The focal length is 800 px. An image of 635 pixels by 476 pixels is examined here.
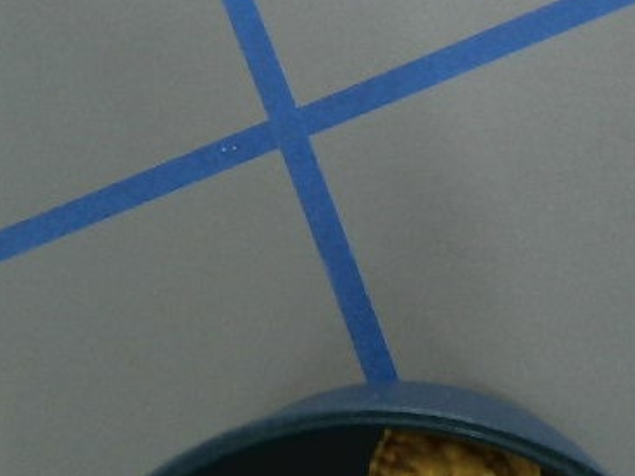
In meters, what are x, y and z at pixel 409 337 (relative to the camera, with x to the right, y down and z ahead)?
(0.030, 0.032, 0.260)

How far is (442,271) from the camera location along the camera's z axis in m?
0.26

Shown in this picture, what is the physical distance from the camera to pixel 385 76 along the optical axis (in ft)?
0.87

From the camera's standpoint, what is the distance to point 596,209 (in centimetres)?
25.1

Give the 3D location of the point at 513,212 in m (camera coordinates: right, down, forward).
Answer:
(0.063, -0.008, 0.256)

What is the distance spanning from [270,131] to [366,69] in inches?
1.53

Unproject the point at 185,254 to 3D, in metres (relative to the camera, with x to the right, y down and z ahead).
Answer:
(-0.045, 0.006, 0.273)

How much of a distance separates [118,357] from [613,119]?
0.599ft

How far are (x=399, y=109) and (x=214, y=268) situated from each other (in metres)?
0.08

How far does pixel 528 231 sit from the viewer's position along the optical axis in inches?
10.02

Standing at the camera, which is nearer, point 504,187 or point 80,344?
point 504,187

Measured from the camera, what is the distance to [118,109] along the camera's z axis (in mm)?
279

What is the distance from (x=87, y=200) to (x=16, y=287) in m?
0.04

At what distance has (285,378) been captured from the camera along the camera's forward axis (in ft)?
0.87

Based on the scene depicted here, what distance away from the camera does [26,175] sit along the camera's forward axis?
284 mm

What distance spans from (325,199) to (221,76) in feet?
0.18

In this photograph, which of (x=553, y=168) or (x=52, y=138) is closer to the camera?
(x=553, y=168)

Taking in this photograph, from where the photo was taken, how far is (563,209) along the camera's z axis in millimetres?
253

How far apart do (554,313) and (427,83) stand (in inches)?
3.37

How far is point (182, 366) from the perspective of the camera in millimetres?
272

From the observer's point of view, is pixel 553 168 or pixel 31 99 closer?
pixel 553 168
